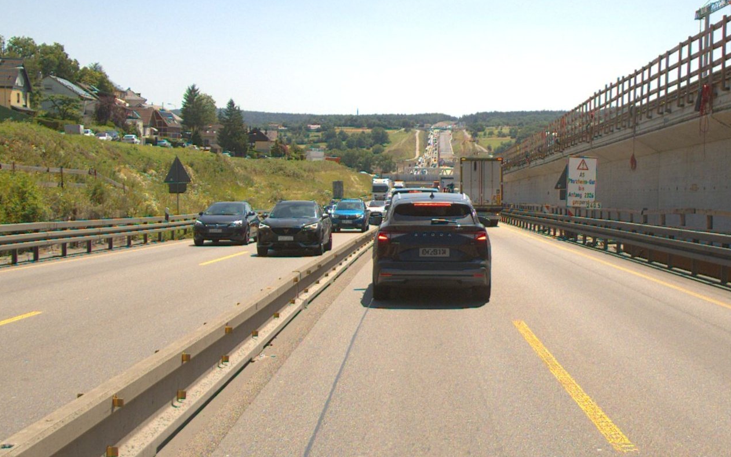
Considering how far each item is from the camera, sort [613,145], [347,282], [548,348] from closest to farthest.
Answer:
[548,348]
[347,282]
[613,145]

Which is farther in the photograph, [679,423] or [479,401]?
[479,401]

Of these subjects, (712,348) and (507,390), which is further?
(712,348)

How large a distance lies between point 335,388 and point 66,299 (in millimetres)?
8013

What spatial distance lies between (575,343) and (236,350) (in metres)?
3.74

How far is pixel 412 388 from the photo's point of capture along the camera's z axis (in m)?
7.70

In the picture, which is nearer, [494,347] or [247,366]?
[247,366]

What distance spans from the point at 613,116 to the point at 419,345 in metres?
33.5

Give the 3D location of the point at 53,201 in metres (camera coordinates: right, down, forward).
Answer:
(-9.80, -0.80, 30.26)

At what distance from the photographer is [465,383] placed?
26.0 feet

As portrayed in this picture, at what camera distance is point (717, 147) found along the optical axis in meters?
29.2

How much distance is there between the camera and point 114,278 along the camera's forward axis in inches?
719

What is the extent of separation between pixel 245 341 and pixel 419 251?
192 inches

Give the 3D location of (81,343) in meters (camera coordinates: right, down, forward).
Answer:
(-3.01, 1.16, 10.24)

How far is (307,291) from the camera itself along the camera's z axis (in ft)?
45.8

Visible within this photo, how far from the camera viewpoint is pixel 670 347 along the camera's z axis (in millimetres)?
9727

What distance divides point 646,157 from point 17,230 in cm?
2588

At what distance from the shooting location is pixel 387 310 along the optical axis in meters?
13.0

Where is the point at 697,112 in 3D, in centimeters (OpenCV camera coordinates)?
(1018, -341, 2799)

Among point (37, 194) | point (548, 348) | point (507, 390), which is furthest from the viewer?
point (37, 194)

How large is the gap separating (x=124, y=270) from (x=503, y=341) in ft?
40.8

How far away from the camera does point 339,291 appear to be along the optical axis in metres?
15.8

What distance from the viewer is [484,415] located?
667cm
